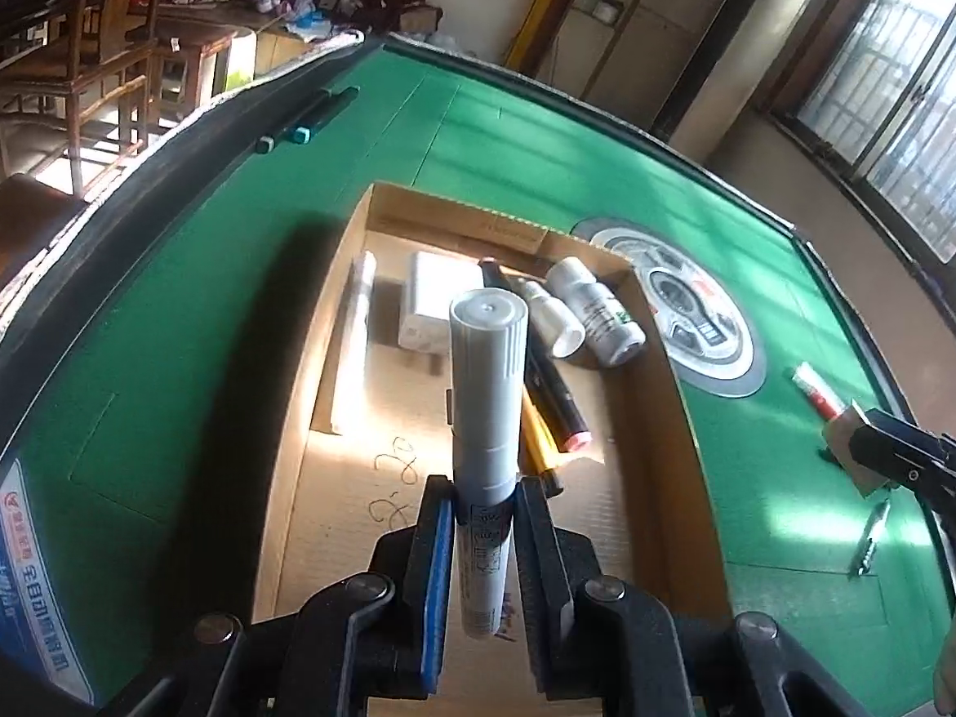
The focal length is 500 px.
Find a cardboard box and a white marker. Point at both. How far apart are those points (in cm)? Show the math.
Cardboard box: pixel (638, 494), depth ≈ 26.3 cm
White marker: pixel (488, 321), depth ≈ 8.7 cm
Offset in the image plane ≈ 12.0 cm
Depth offset = 26.3 - 8.7 = 17.6 cm
Straight-line distance = √(offset in the image plane² + depth offset²) = √(12.0² + 17.6²) = 21.3 cm
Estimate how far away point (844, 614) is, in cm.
26.2
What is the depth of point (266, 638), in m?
0.066
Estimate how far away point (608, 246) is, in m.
0.450
